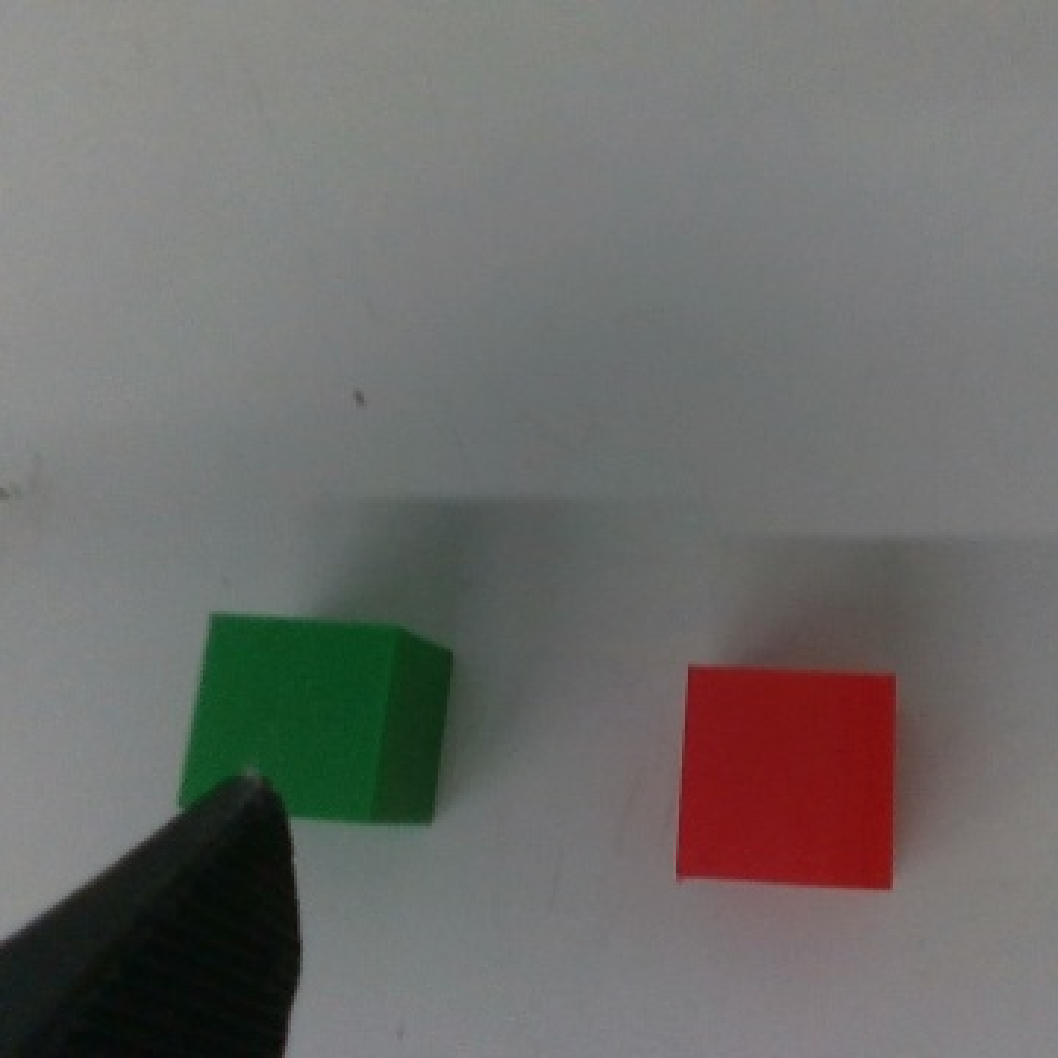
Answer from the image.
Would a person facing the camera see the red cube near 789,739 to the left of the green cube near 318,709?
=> yes
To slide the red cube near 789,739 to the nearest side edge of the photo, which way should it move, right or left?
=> right
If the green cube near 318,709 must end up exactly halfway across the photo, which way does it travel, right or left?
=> right
